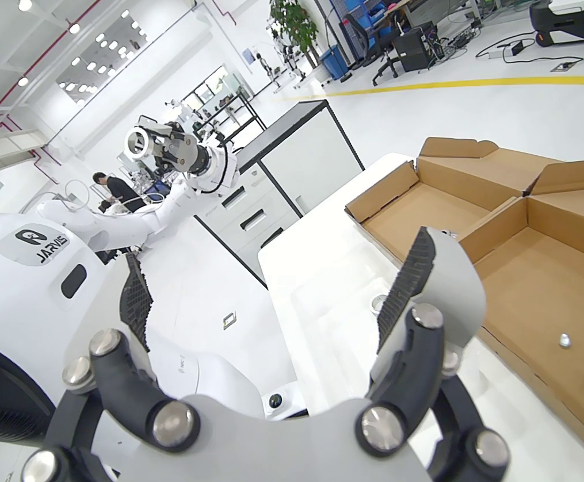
Measured from the camera, the surface at 121,129 is 17.9 ft away.
Checking the surface at 232,89 against the surface at 5,312, the one with less depth is the surface at 5,312.
The z-distance from the camera to the surface at 129,107 is 17.6 ft.
The distance between the lens and the surface at 133,74 is 17.0 ft.
